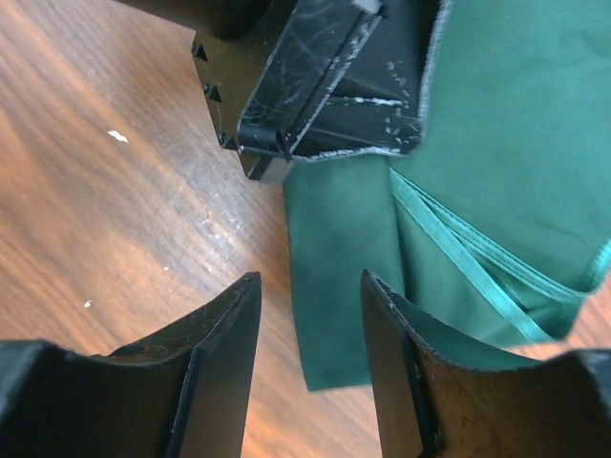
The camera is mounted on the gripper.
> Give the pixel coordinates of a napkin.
column 340, row 277
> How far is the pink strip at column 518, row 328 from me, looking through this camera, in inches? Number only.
not in the image
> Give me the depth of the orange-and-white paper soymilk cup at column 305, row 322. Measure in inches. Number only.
not in view
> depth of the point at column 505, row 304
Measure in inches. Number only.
6.7
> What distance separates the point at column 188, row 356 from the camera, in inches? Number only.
2.7
